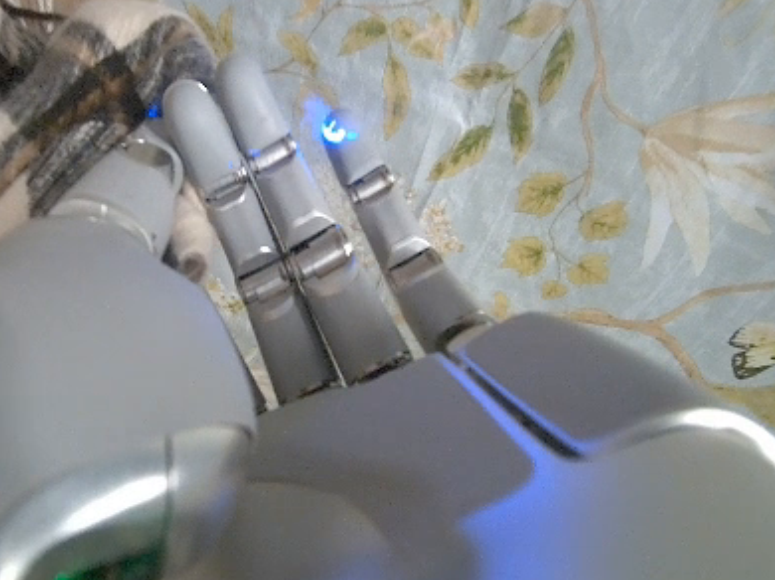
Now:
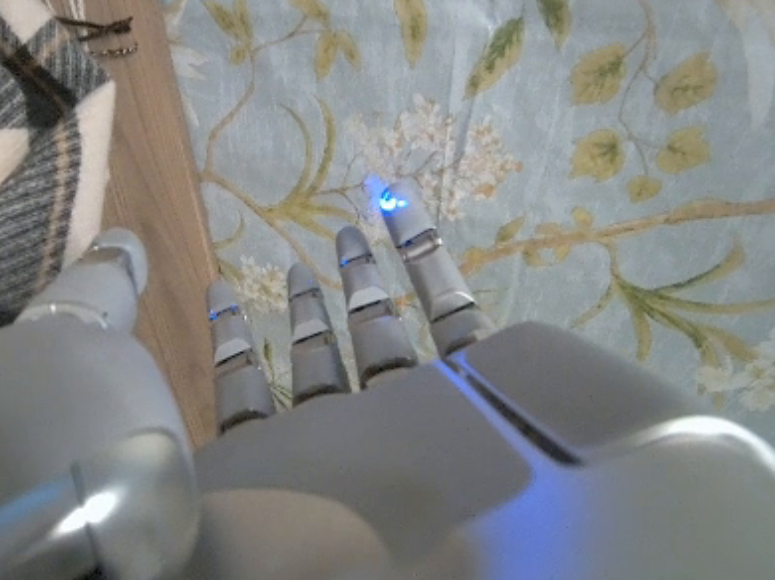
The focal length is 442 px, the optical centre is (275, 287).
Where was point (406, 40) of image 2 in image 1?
[387, 114]
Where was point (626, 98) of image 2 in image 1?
[558, 218]
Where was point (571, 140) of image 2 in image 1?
[507, 238]
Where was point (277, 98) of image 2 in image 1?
hidden
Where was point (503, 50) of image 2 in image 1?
[470, 149]
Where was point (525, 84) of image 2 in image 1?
[481, 183]
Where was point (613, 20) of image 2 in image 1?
[563, 155]
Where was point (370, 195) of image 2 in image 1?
hidden
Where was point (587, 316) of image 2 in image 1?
hidden
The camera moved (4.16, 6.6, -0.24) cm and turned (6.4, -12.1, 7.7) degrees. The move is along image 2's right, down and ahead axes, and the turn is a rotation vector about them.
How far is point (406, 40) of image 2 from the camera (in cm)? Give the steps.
Same point in image 1: (387, 114)
Lens distortion: small, but non-square pixels can throw off triangulation
Depth by eye ≈ 31.6 cm
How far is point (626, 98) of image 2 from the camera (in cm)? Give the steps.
Same point in image 1: (558, 218)
Lens distortion: small, but non-square pixels can throw off triangulation
Depth by eye ≈ 28.0 cm
